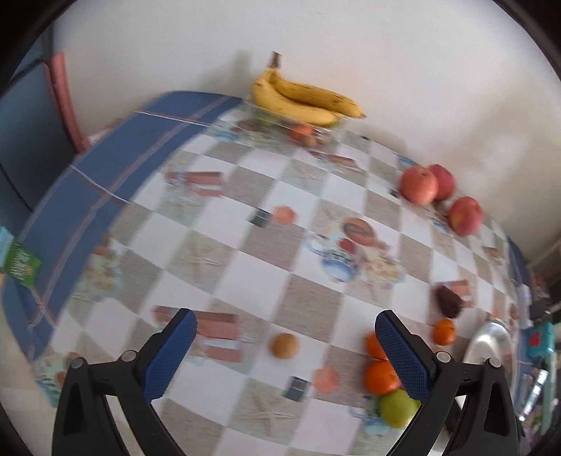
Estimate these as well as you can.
> The spot at pixel x=154, y=321 — depth?
18.5 cm
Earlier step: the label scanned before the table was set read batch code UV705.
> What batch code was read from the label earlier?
The batch code read earlier was UV705.
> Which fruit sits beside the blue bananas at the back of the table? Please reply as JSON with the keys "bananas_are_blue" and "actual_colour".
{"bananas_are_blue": false, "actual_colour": "yellow"}
> What depth would a depth sensor at the camera report for the small brown fruit at x=284, y=346?
18.0 cm
> Of the spot at pixel x=132, y=128 and the spot at pixel x=267, y=231, which has the smaller depth?
the spot at pixel x=267, y=231
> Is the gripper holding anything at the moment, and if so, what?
Nothing that can be seen
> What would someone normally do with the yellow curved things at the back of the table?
Peel and eat them
